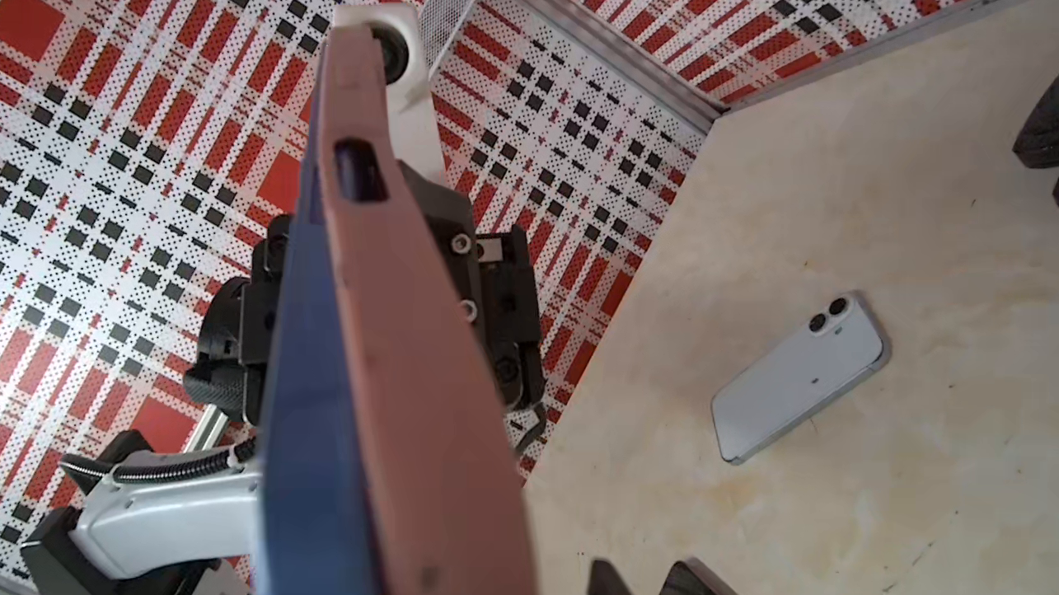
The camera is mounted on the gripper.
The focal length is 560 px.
**Which side of centre, right or left, is the only one the white phone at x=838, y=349 is absent from? Answer in JSON.**
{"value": "left"}

**If this photo were cropped to just its right half, would most of the white phone survive the crop? Answer in JSON.**
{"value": "yes"}

